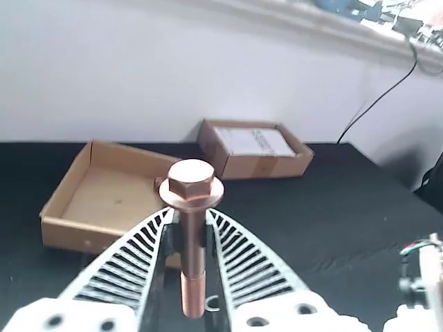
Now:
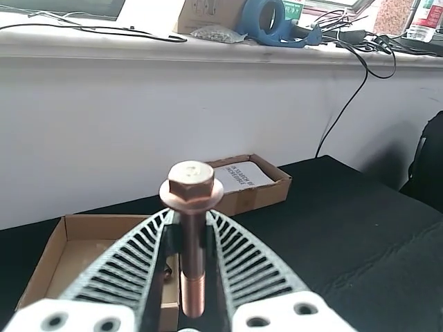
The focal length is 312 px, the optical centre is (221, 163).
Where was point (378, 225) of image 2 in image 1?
[388, 219]
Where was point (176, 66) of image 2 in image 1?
[227, 14]
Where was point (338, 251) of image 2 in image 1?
[345, 233]
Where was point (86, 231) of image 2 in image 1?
[108, 160]
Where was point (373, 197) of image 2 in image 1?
[388, 191]
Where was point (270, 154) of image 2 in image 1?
[296, 128]
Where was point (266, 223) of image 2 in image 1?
[280, 193]
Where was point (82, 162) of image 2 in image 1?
[115, 93]
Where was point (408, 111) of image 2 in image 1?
[442, 116]
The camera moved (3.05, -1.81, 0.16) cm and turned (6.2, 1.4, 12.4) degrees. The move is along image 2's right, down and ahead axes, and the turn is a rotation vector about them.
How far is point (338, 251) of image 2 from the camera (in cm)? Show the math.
Same point in image 1: (345, 233)
Lens distortion: small
Corrected for the turn = (345, 233) rotated by (-6.2, -1.4, -12.4) degrees = (355, 240)
Shift in x = 355 − 338 = 17 px
Pixels from centre = 355 − 221 = 134 px
Depth = (focal length × move right − pixels from centre × move ahead) / shift = (312 × 3.05 − 134 × 0.16) / 17 = (951.6 − 21.44) / 17 = 930.16 / 17 = 54.7 cm
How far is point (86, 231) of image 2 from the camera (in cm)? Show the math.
Same point in image 1: (108, 160)
Lens distortion: small
Corrected for the turn = (108, 160) rotated by (-6.2, -1.4, -12.4) degrees = (104, 219)
Shift in x = 104 − 86 = 18 px
Pixels from centre = 104 − 221 = -117 px
Depth = (focal length × move right − pixels from centre × move ahead) / shift = (312 × 3.05 − (-117) × 0.16) / 18 = (951.6 − (-18.72)) / 18 = 970.32 / 18 = 53.9 cm
